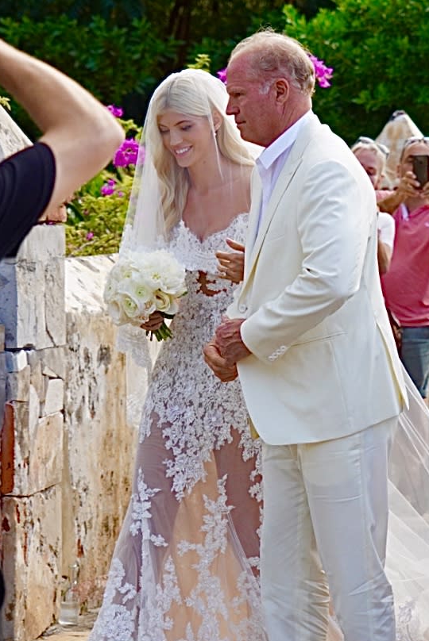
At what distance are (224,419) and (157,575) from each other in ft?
1.86

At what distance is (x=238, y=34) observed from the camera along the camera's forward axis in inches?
710

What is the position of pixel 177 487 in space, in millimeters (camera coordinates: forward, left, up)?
(5404, 122, -554)

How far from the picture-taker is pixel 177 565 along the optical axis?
213 inches

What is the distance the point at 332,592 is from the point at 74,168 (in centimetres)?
242

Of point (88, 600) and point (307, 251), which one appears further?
point (88, 600)

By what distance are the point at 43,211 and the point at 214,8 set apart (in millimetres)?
16073

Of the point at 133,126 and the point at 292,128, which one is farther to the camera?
the point at 133,126

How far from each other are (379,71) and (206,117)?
9.33 meters

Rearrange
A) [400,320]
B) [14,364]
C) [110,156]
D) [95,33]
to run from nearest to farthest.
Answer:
[110,156] → [14,364] → [400,320] → [95,33]

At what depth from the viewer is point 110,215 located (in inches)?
382

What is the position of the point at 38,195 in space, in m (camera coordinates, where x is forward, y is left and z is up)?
(2.58, 0.28, 0.20)

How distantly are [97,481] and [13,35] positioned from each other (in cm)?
1009

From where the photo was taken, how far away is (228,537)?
543 centimetres

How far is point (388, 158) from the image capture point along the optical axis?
12.2m

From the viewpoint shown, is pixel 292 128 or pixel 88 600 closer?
pixel 292 128

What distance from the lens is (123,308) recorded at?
538 centimetres

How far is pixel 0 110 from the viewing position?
664 cm

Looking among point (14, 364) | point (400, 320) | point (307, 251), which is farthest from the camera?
point (400, 320)

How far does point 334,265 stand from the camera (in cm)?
453

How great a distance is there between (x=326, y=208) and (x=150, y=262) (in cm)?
93

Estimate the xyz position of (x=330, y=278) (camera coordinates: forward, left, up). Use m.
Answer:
(4.51, -0.32, 0.12)

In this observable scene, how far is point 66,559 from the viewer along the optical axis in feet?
23.3
